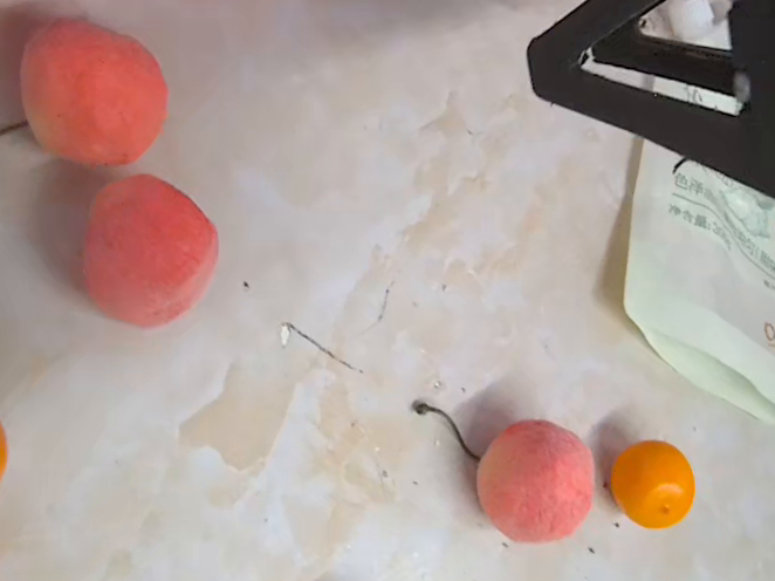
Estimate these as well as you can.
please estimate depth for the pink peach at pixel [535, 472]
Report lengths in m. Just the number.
0.275
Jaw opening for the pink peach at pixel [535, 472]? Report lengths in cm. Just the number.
4.1
